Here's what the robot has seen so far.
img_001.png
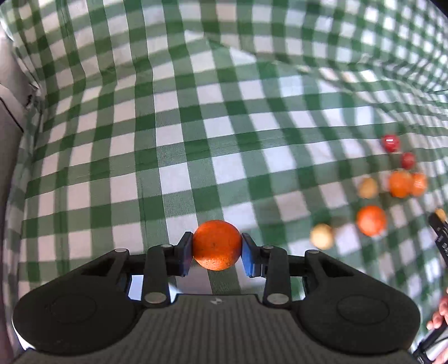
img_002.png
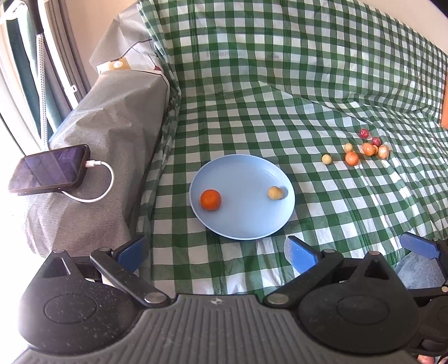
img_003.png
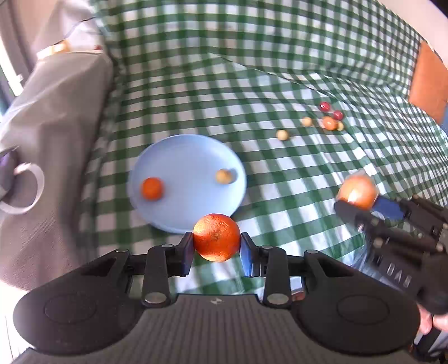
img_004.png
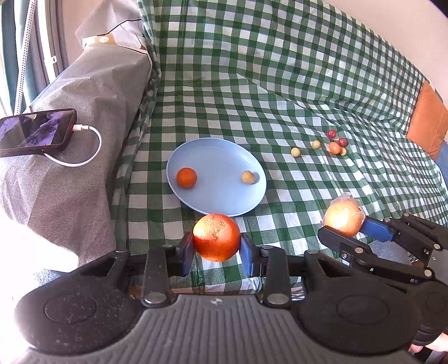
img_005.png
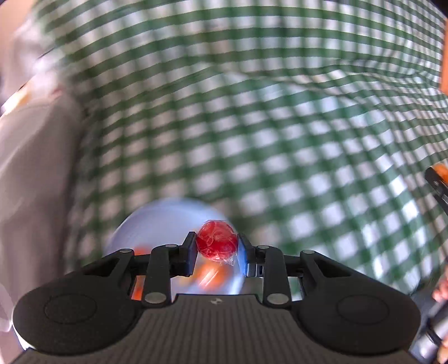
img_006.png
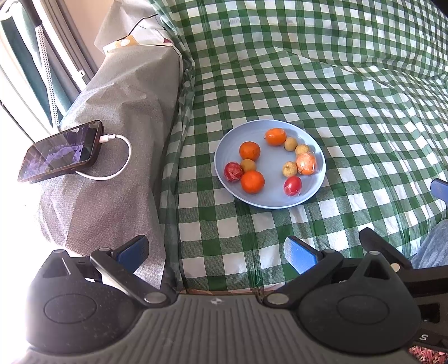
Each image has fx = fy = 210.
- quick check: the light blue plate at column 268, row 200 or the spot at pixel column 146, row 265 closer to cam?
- The spot at pixel column 146, row 265
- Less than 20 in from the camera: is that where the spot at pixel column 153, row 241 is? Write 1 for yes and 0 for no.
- 1
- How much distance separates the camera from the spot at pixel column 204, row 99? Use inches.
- 19.8 in
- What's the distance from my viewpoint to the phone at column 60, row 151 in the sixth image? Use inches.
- 8.8 in
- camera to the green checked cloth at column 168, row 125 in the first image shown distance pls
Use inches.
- 9.9 in
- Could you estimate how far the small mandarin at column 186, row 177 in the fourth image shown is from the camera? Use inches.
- 14.8 in
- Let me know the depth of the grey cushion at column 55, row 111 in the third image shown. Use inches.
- 10.0 in
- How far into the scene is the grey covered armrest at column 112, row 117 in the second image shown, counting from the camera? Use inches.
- 13.3 in
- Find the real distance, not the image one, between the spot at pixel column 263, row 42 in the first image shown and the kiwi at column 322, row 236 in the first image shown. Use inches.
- 12.3 in
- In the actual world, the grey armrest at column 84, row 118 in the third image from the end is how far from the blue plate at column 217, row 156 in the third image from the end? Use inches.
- 11.2 in
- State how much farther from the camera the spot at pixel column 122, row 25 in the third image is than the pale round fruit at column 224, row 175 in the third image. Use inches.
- 2.3 in
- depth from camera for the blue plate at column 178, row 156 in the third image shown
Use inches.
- 15.3 in
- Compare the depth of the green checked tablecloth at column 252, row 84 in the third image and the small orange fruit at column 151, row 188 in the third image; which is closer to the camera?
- The small orange fruit
